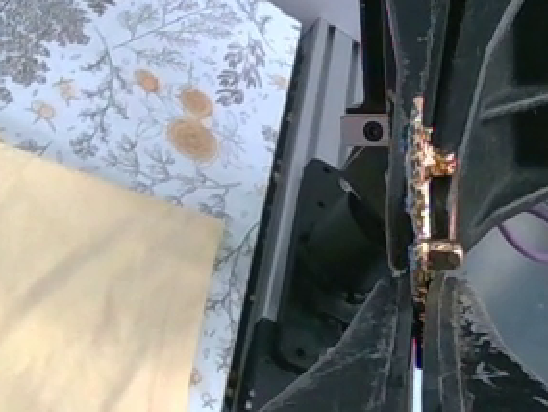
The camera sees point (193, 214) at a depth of 57.3 cm.
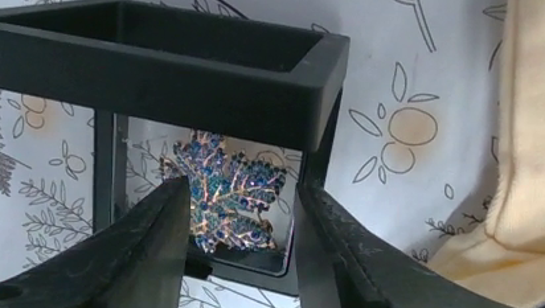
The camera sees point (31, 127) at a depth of 18.2 cm.
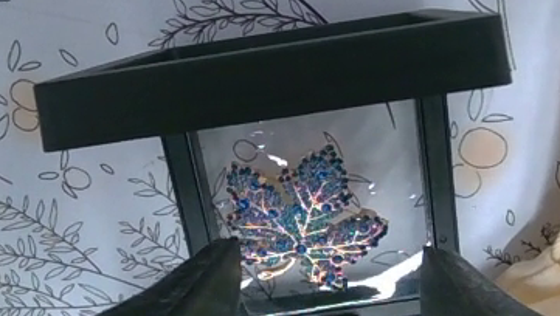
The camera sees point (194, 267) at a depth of 12.7 cm.
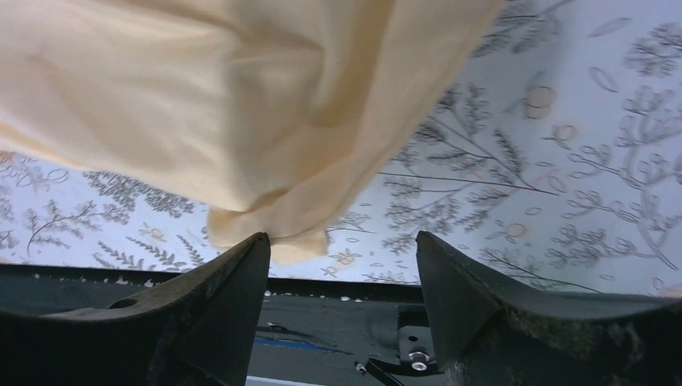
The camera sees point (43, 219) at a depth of 24.5 cm.
